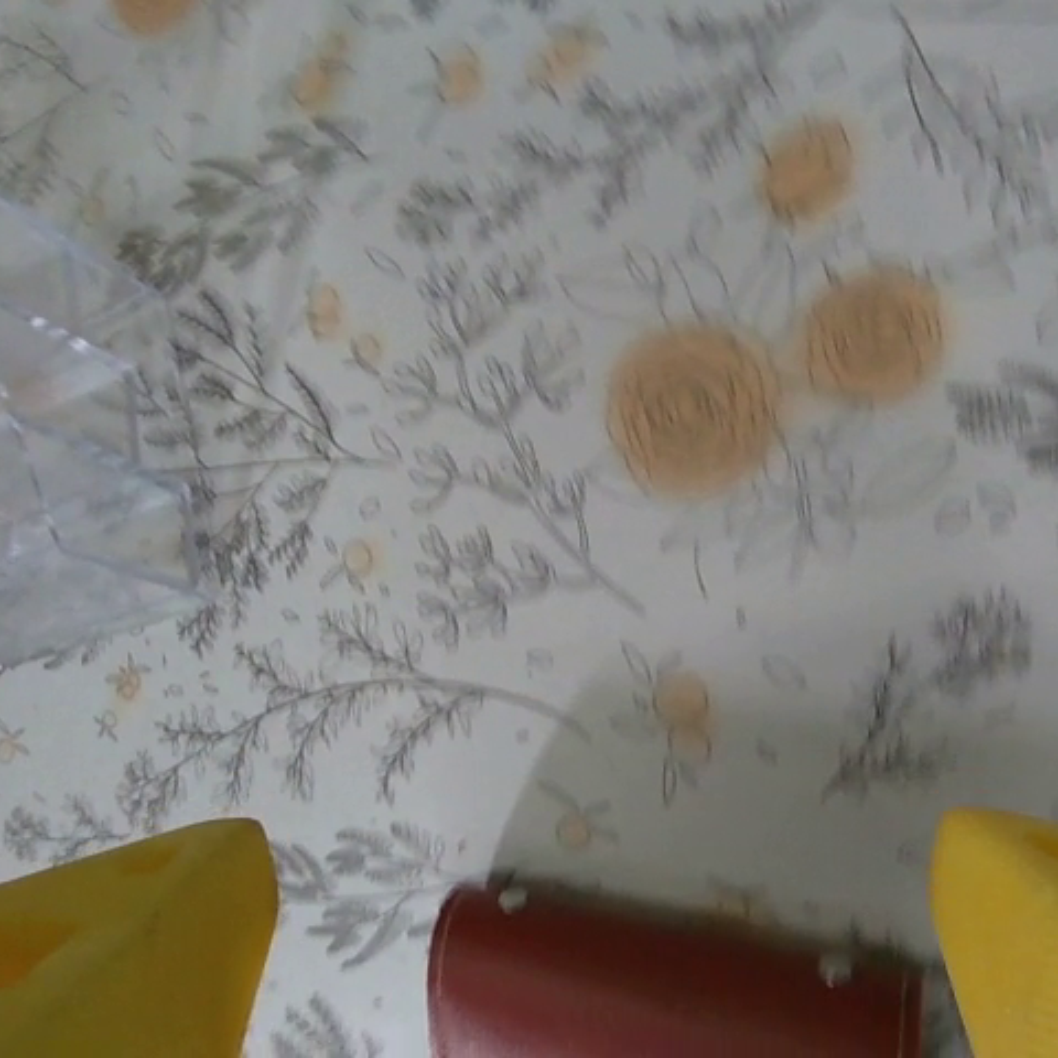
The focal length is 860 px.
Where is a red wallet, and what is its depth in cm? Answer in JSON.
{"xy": [675, 999], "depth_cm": 17.0}
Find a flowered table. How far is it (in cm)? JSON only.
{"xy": [1028, 554], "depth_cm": 16.6}
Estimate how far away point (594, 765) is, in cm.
20.2
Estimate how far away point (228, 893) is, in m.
0.083
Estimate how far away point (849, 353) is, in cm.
17.9
